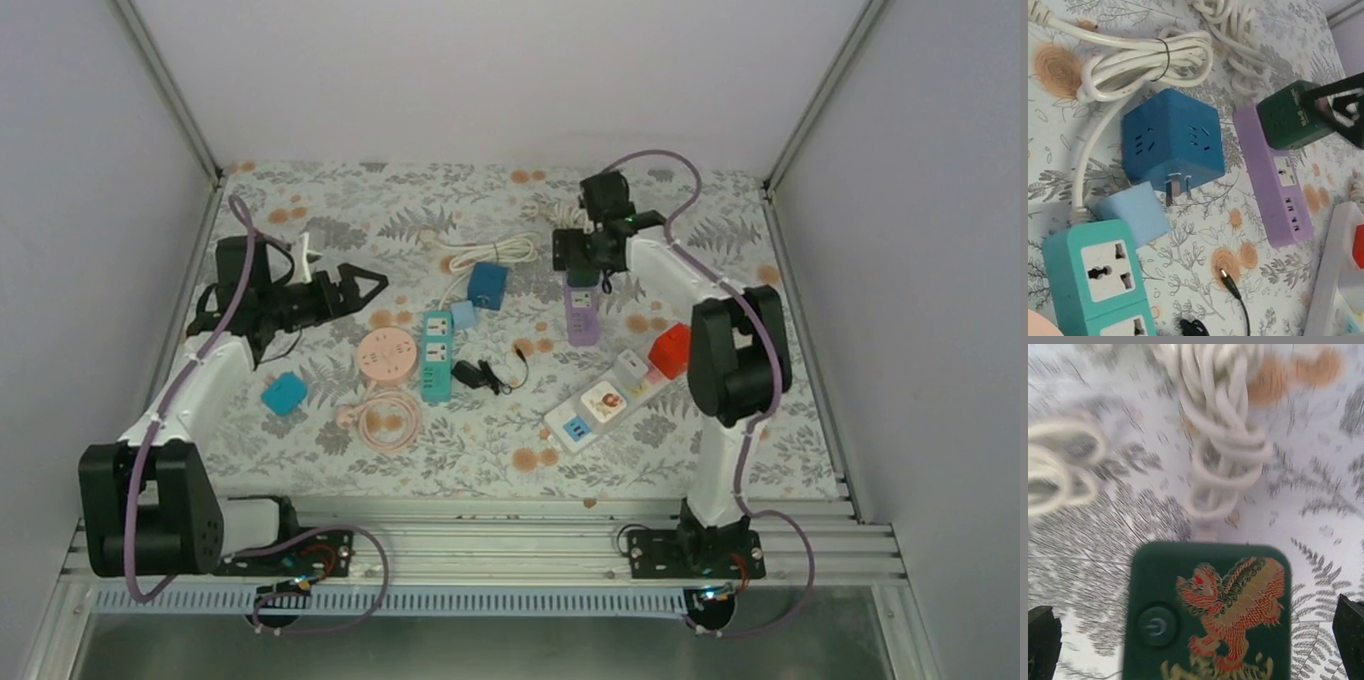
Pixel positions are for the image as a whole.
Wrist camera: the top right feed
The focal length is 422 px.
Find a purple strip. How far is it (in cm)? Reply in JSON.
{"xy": [1276, 187], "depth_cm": 44.4}
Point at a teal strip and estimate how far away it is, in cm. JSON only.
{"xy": [1115, 309], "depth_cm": 25.9}
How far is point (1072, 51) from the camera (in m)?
0.332
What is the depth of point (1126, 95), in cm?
32.0
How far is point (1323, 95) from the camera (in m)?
0.376
